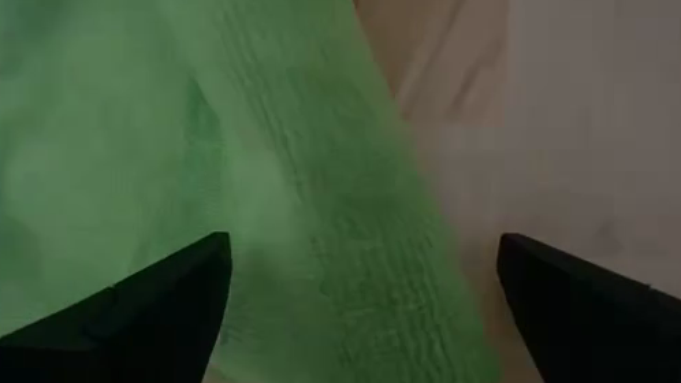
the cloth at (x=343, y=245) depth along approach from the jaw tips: 0.7 inches
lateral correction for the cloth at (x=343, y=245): Left 0.3 inches
